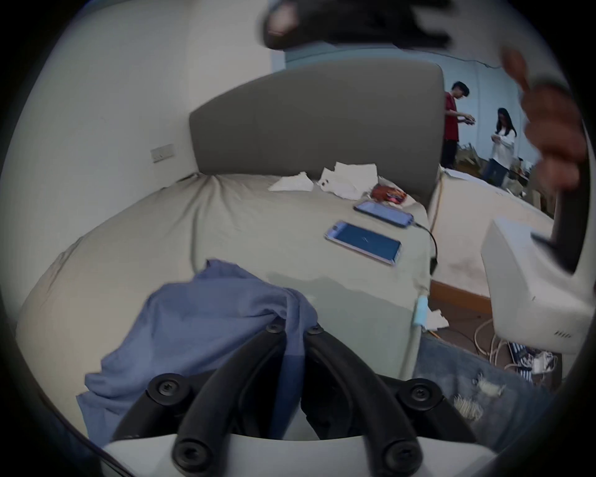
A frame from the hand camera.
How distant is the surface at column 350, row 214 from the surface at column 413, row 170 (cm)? Roughly 29.8 centimetres
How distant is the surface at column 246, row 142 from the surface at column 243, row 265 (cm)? Roughly 70.6 centimetres
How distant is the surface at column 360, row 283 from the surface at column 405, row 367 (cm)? Roughly 14.1 centimetres
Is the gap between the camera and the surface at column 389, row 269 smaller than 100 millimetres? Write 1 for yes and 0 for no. 0
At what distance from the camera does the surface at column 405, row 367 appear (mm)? Roughly 137 millimetres
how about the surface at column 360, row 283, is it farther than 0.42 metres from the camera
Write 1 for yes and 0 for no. 0
